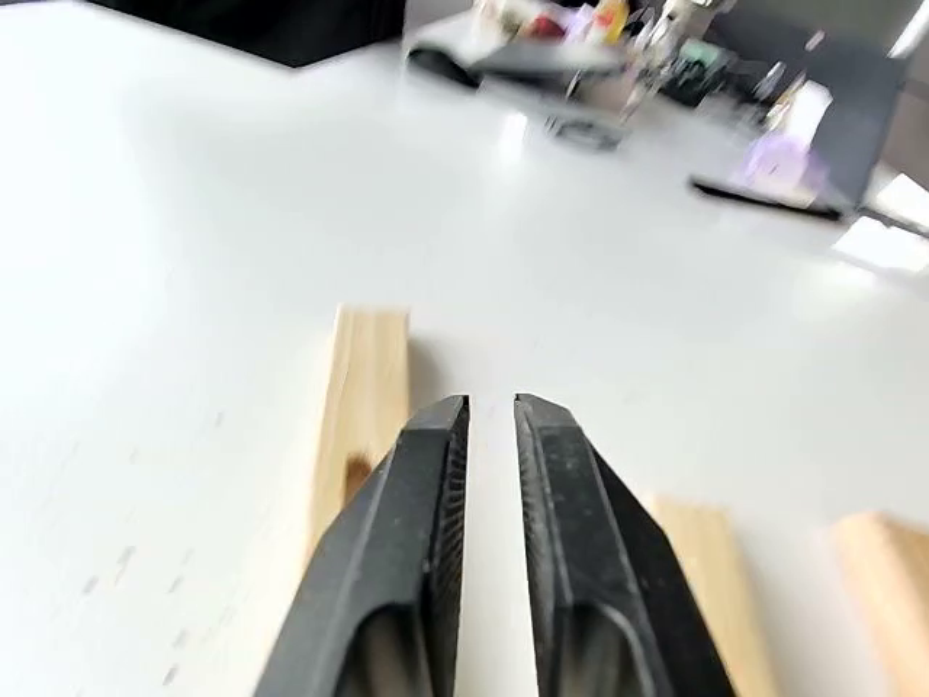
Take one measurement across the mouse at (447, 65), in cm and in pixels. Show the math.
True span ≈ 10.1 cm
Endpoints: (411, 51), (480, 78)
Span in pixels = sqrt((480 - 411)^2 + (78 - 51)^2) = 74 px
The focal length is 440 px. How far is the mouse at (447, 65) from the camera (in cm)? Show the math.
Distance = focal length * true span / span in pixels = 440 * 10.1 / 74 = 60.1 cm
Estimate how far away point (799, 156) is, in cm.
62.0
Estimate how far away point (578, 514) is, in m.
0.06
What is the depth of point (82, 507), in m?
0.15
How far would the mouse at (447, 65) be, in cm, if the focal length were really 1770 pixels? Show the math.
Distance = focal length * true span / span in pixels = 1770 * 10.1 / 74 = 241.6 cm
